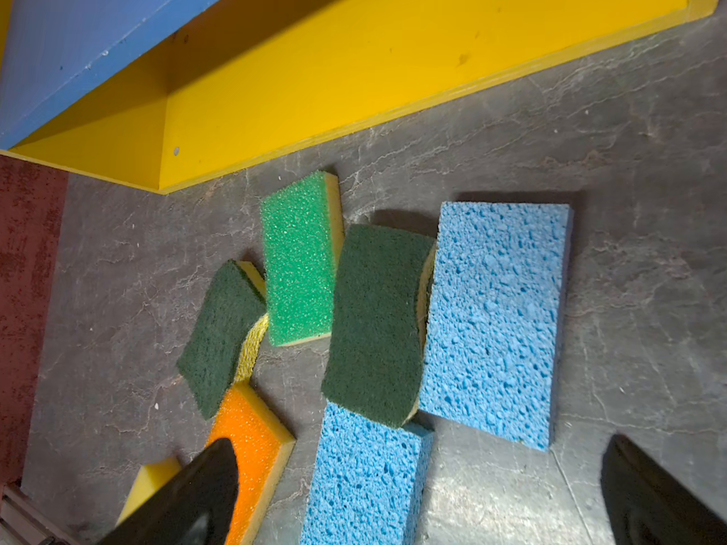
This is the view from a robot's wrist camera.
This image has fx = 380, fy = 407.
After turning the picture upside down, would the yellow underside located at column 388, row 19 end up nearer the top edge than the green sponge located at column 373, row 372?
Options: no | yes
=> no
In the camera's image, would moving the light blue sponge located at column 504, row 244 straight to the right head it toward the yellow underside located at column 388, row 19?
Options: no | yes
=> no
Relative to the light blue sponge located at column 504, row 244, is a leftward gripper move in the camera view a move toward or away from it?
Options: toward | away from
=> away from
